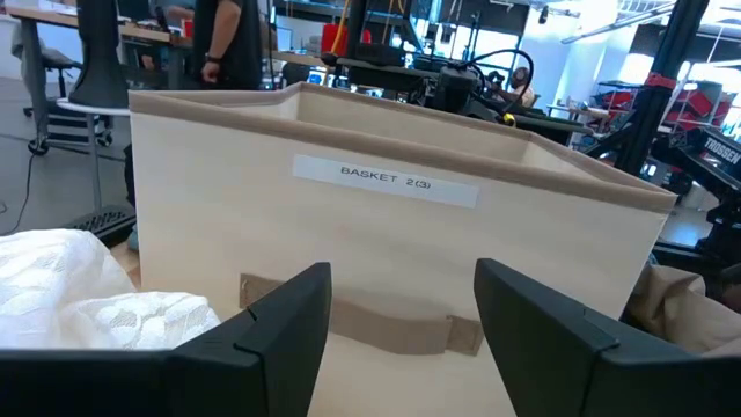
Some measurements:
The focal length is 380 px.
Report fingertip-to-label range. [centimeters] 9.6 centimetres
